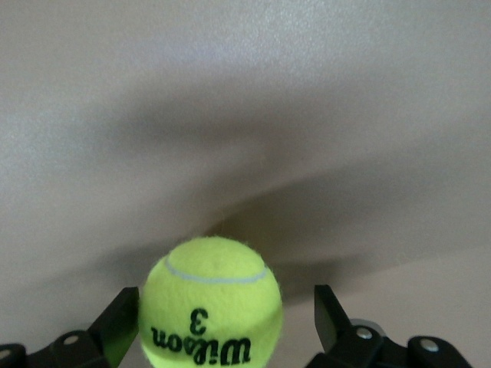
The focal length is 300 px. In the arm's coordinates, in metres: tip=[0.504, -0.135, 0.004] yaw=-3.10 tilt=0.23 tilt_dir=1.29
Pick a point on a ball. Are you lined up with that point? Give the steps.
Ball: pixel (211, 303)
Where the gripper would land: (230, 280)
Offset right in the image ≈ -0.001 m
Offset up in the image ≈ 0.027 m (as if seen from straight overhead; perspective puts the point's pixel below the landing spot)
Image right, in the arm's axes = (cos(yaw), sin(yaw)) = (cos(-3.10), sin(-3.10)) = (-0.999, -0.042)
Image up, in the arm's axes = (-sin(yaw), cos(yaw)) = (0.042, -0.999)
Move = offset right · image right + offset up · image up = -0.001 · (-0.999, -0.042) + 0.027 · (0.042, -0.999) = (0.002, -0.027) m
New position = tip + move = (0.504, -0.135) + (0.002, -0.027) = (0.506, -0.162) m
Length of the move = √(0.002² + (-0.027)²) = 0.027 m
Lined up (within 0.02 m)? 0.027 ≥ 0.02, so no
